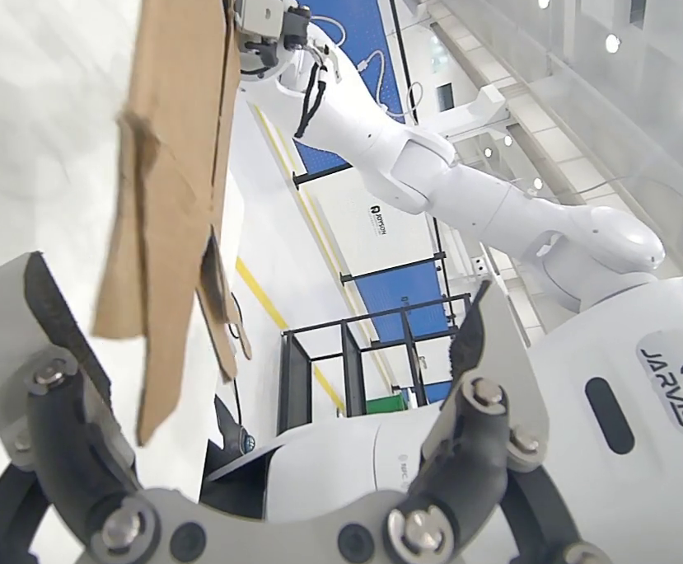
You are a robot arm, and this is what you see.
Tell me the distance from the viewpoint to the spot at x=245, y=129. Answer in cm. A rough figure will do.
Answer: ~269 centimeters
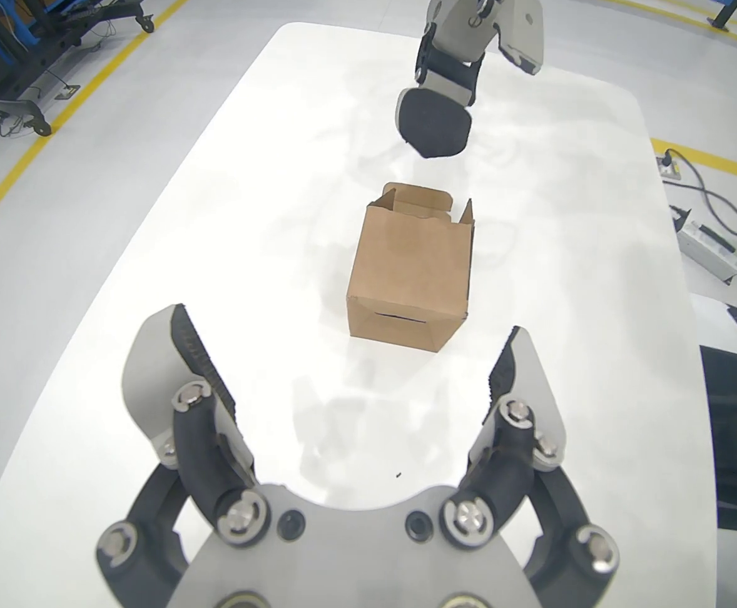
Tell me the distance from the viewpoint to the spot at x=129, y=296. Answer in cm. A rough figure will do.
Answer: ~28 centimeters
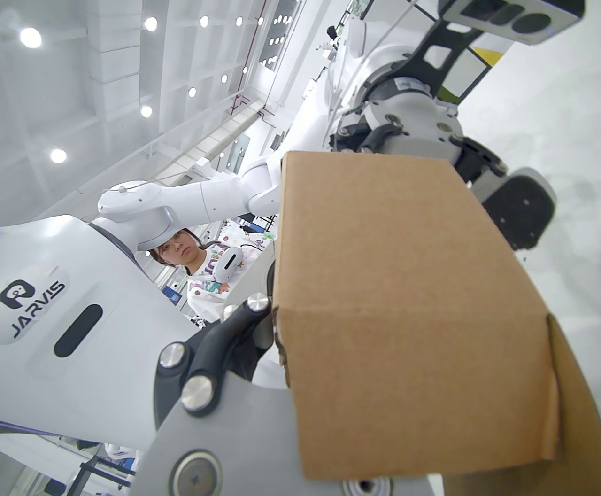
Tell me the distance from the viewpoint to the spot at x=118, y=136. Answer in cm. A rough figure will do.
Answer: ~429 centimeters
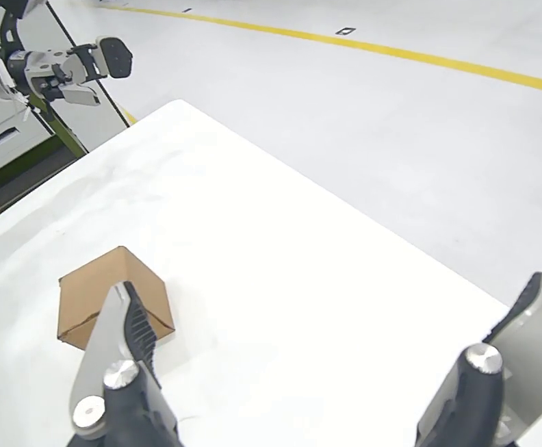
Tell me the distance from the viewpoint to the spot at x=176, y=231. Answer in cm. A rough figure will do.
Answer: ~50 centimeters
